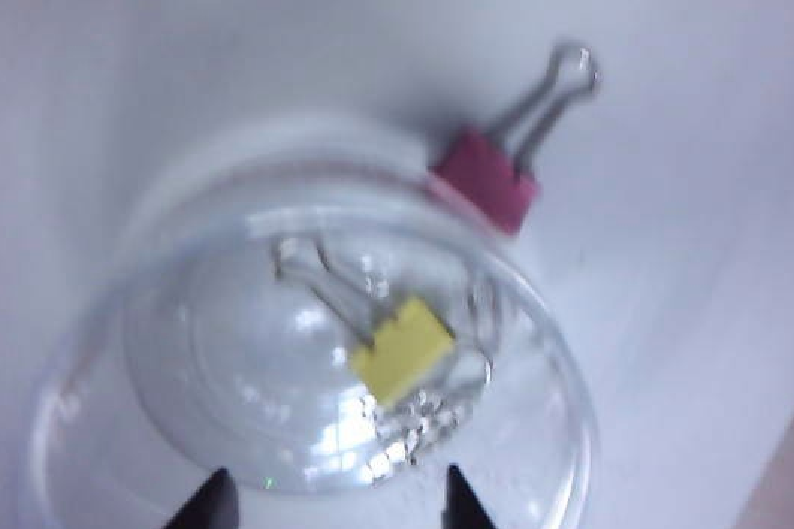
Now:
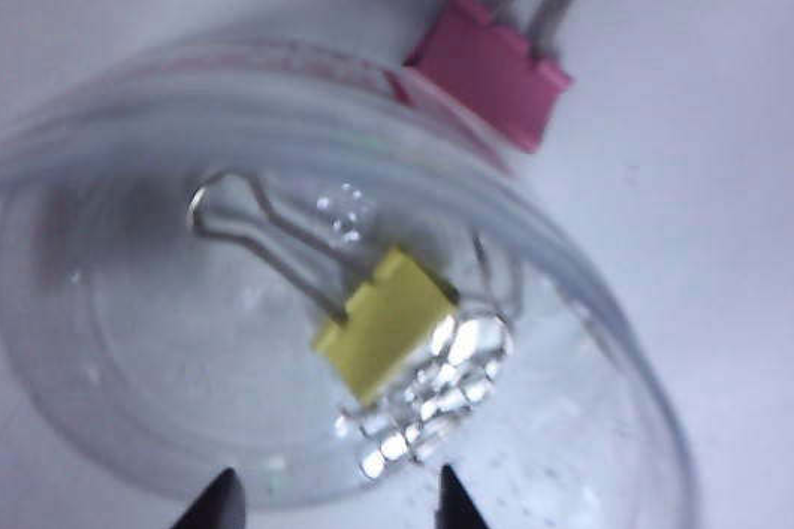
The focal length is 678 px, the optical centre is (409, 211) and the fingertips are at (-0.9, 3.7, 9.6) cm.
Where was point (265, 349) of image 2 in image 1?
[313, 364]
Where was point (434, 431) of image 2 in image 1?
[430, 440]
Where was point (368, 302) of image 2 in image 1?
[390, 332]
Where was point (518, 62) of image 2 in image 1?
[507, 174]
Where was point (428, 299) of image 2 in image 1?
[433, 334]
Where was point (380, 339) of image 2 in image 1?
[396, 362]
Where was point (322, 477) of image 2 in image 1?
[341, 471]
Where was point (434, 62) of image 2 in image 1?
[450, 171]
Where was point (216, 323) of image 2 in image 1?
[280, 344]
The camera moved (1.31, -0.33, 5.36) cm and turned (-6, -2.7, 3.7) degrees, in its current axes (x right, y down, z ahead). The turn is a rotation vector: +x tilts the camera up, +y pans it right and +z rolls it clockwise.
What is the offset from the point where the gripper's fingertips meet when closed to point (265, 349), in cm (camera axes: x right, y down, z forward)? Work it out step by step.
Same point in image 1: (313, 364)
Lens distortion: small
Corrected for the turn = (313, 364) rotated by (6, 2.7, -3.7) degrees = (354, 295)
Shift in x = 354 - 265 = 89 px
Pixels from centre = 354 - 409 = -55 px
Depth = (focal length · move right - pixels from centre · move ahead) / shift = (678 · 1.31 - (-55) · 5.36) / 89 = (888.18 - (-294.8)) / 89 = 1182.98 / 89 = 13.3 cm
Right of the camera = (x - centre x) · depth / focal length = (265 - 409) · 13.3 / 678 = -2.8 cm
Down from the camera = (y - centre y) · depth / focal length = (349 - 211) · 13.3 / 678 = 2.7 cm
Offset = (right, down, depth) - fingertips = (-2.8, 2.7, 13.3) - (-0.9, 3.7, 9.6) = (-1.9, -1.0, 3.7) cm
Between the fingers? no
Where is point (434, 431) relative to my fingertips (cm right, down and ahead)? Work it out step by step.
Same point in image 1: (430, 440)
Lens distortion: small
Corrected for the turn = (430, 440) rotated by (6, 2.7, -3.7) degrees = (473, 361)
Shift in y = 361 - 431 = -70 px
Pixels from centre = 361 - 211 = 150 px
Depth = (focal length · move down - pixels from centre · move ahead) / shift = (678 · (-0.33) - 150 · 5.36) / (-70) = (-223.74 - 804) / (-70) = -1027.74 / (-70) = 14.7 cm
Right of the camera = (x - centre x) · depth / focal length = (434 - 409) · 14.7 / 678 = 0.5 cm
Down from the camera = (y - centre y) · depth / focal length = (431 - 211) · 14.7 / 678 = 4.8 cm
Offset = (right, down, depth) - fingertips = (0.5, 4.8, 14.7) - (-0.9, 3.7, 9.6) = (1.4, 1.1, 5.1) cm
Between the fingers? no
